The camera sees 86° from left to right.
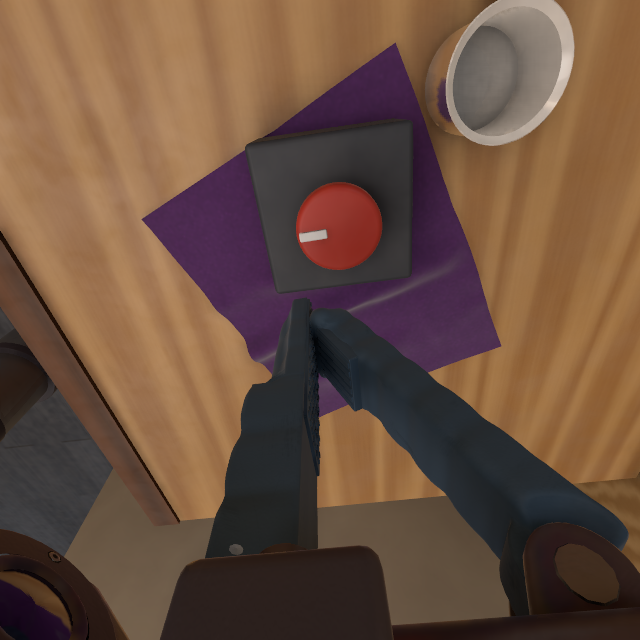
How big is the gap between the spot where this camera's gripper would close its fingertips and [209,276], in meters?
0.164

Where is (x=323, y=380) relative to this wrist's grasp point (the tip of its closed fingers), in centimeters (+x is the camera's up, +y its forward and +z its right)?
(-6.7, 18.5, 0.7)

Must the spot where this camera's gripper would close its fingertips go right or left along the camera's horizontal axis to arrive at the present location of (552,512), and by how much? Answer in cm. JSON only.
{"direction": "right", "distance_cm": 6.0}

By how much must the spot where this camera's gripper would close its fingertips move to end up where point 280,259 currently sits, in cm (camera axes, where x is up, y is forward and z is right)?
(4.8, 5.7, -2.7)

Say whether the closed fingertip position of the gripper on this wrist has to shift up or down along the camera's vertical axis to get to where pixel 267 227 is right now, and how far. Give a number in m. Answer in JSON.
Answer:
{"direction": "up", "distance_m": 0.069}

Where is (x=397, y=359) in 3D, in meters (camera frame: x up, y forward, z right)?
(-0.016, 0.139, 0.031)

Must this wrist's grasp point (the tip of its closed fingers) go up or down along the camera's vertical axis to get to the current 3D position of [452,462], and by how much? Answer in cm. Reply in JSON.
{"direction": "down", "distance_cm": 4.3}

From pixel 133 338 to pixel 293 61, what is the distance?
0.293 metres

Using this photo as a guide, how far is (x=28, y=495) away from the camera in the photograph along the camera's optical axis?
1.814 m

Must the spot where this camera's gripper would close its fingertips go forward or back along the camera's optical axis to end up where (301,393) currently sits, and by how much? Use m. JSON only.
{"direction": "back", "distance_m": 0.080}

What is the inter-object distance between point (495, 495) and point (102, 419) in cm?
45.2

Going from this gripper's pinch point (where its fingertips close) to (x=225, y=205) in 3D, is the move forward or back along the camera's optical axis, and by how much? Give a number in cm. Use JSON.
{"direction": "forward", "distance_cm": 8.8}

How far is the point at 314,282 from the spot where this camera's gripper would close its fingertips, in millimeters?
74

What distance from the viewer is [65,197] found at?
28.6cm

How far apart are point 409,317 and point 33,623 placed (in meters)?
0.330

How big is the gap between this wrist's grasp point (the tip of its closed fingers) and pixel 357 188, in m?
0.086

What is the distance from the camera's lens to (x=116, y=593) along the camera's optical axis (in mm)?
1182

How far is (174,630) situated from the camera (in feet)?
0.152

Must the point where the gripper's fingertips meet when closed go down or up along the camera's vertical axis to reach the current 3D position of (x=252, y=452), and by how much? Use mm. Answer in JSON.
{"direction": "down", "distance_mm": 38}

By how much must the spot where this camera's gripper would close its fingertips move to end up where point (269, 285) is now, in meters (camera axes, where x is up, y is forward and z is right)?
(0.035, 0.121, -0.045)
